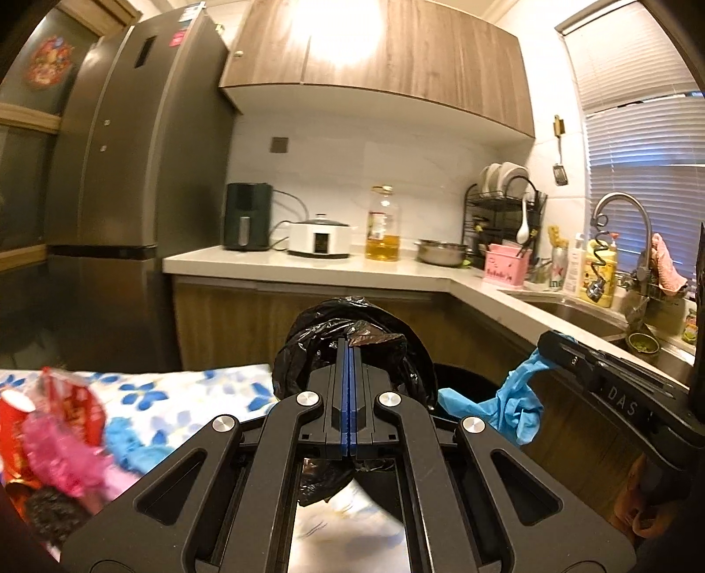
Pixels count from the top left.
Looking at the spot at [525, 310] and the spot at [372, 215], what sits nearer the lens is the spot at [525, 310].
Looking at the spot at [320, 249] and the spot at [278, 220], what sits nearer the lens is the spot at [320, 249].
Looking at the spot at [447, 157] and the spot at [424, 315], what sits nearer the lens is the spot at [424, 315].
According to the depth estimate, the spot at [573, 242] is eighty-three centimetres from the camera.
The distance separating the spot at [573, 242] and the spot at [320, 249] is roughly one hundred eight centimetres.
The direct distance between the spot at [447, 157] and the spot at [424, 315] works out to ninety-eight centimetres.
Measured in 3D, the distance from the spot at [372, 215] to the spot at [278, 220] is forty-nine centimetres.
